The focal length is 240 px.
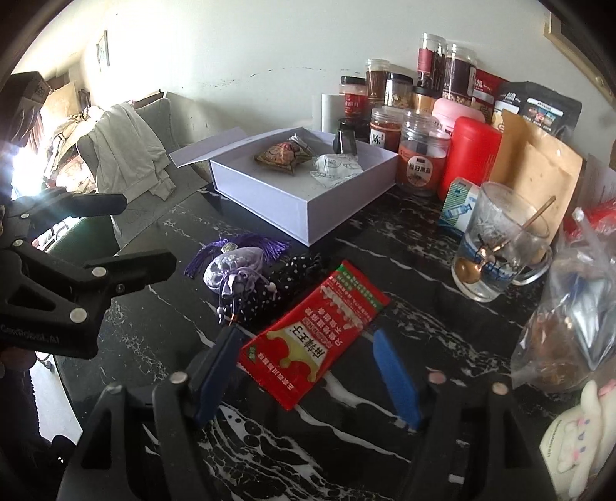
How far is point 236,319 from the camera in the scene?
0.191 meters

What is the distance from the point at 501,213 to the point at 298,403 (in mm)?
228

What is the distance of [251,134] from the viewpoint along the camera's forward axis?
75.1cm

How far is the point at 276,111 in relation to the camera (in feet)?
2.095

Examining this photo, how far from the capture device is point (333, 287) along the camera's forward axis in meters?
0.207

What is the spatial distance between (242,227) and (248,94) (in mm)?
633

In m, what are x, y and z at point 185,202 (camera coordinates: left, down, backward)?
(0.212, -0.110, -0.364)

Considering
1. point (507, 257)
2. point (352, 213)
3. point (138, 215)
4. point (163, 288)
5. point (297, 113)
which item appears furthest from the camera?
point (138, 215)

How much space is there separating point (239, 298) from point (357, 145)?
351 mm

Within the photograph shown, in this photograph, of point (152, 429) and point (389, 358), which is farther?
point (152, 429)

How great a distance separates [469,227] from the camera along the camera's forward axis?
0.659 ft

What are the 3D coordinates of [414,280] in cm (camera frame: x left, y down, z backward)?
(-11.9, 1.6, -24.2)

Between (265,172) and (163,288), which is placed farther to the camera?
(265,172)

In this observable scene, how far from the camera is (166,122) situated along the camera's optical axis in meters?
0.745

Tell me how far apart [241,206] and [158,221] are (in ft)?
0.493

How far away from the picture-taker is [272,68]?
0.532 meters

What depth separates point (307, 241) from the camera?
0.275m

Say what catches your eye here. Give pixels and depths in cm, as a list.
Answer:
- red sauce packet (314, 335): 18.4 cm
